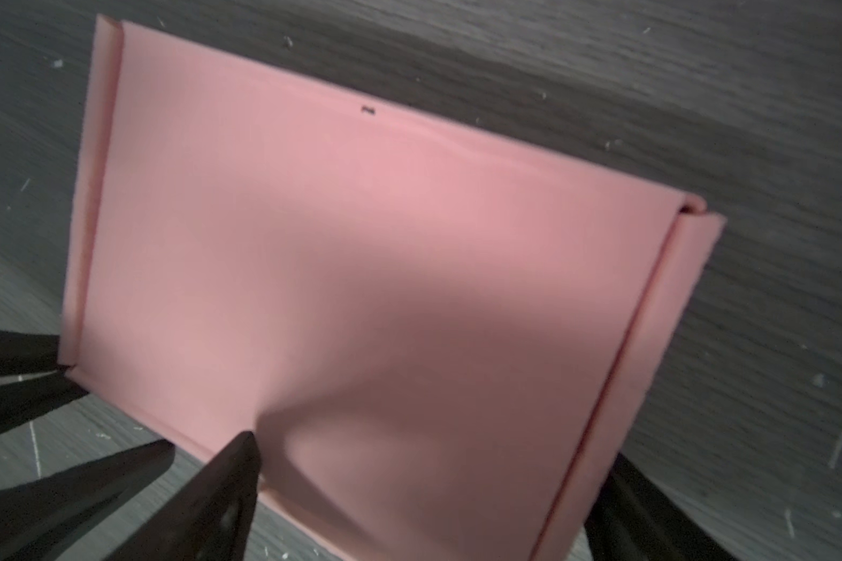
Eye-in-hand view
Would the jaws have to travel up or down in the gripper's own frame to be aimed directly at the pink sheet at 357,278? up
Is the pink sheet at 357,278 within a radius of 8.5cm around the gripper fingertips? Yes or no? yes
